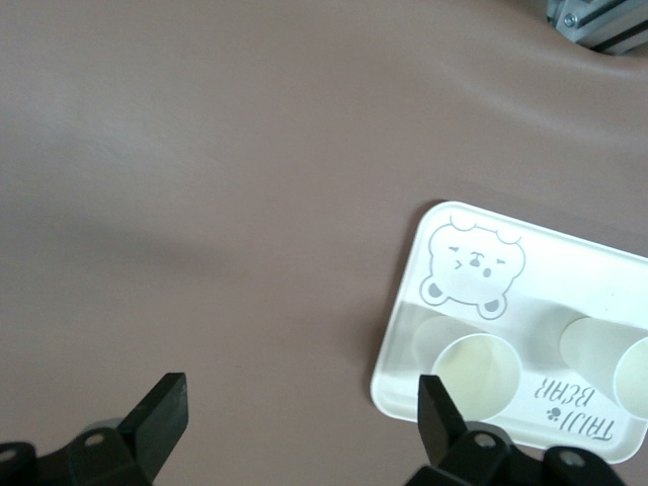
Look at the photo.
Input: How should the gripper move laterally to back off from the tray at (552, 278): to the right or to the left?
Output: left
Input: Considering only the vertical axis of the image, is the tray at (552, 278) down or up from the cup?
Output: up
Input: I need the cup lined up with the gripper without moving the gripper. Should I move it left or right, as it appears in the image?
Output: left
